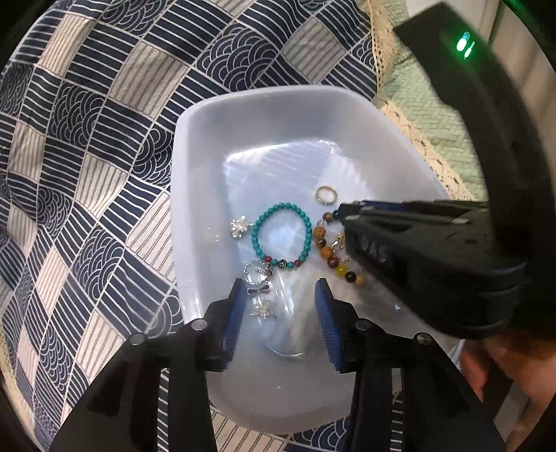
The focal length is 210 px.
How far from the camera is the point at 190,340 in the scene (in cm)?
6.8

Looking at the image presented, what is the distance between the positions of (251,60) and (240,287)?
8.87 inches

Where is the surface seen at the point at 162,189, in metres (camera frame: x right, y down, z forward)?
(-0.128, -0.047, 0.211)

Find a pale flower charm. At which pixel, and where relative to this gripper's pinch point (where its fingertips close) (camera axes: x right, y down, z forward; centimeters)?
[265, 309], offset (-0.9, 2.7, 3.1)

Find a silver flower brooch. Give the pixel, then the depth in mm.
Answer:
(240,227), 191 mm

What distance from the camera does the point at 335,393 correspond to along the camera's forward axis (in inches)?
5.04

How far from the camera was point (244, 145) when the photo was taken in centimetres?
23.6

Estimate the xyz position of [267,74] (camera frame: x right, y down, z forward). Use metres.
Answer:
(-0.011, -0.179, 0.198)

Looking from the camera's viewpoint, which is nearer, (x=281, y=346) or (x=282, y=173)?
(x=281, y=346)

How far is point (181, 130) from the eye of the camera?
6.44 inches

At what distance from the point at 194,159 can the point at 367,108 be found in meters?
0.188

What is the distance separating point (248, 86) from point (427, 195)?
21.5cm

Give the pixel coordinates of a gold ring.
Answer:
(327, 194)

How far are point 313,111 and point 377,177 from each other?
10.8 centimetres

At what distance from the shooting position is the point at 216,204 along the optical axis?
0.591 feet

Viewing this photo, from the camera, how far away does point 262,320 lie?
158 millimetres

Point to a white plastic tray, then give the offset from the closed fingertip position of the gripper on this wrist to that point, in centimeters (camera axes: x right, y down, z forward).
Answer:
(195,174), offset (-6.2, -7.8, 1.9)

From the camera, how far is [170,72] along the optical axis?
0.534ft

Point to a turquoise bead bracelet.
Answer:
[306, 226]

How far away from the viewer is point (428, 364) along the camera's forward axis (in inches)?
1.99

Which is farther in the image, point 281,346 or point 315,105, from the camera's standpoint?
point 315,105

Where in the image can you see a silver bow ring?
(257, 276)

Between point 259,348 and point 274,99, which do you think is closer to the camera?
point 259,348
